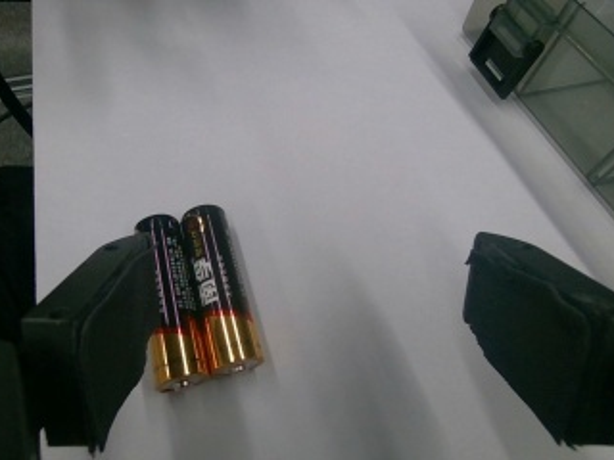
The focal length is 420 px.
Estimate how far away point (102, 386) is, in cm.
6.7
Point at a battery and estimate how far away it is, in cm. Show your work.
Location: (231, 330)
Edge pixels: (195, 293), (242, 283)
Size in pixels = sqrt((242 - 195)**2 + (293 - 283)**2) = 48 px
Real size ~ 1.3 cm
Distance from the camera = focal length * real size / size in pixels = 420 * 1.3 / 48 = 11.4 cm
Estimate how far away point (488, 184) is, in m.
0.154
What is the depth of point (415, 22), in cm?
20.6
